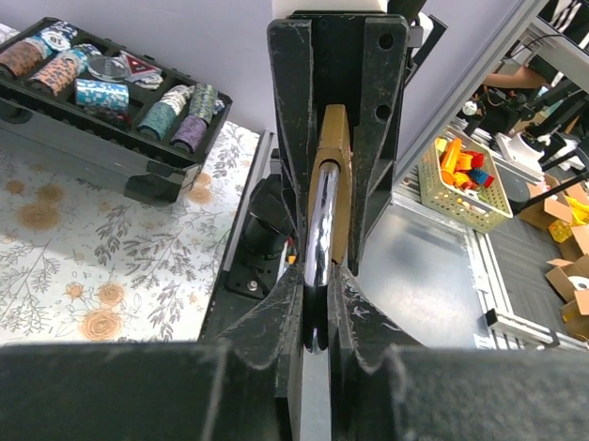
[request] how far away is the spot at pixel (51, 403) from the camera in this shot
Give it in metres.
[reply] 0.032 metres
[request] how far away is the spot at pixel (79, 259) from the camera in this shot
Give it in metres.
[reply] 0.518 metres
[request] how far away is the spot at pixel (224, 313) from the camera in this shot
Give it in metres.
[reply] 0.546 metres
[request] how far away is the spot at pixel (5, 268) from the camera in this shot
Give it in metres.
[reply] 0.477 metres
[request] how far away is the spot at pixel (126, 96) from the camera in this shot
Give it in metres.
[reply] 0.638 metres
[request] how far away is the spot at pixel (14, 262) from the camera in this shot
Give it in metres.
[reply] 0.487 metres
